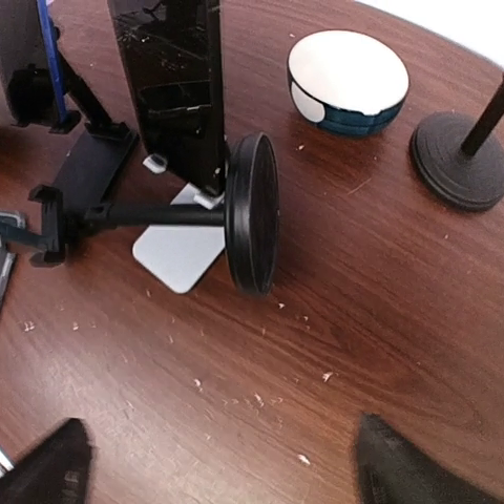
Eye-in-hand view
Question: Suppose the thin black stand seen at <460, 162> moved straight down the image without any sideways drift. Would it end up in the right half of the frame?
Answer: Yes.

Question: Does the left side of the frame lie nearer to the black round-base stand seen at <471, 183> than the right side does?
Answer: No.

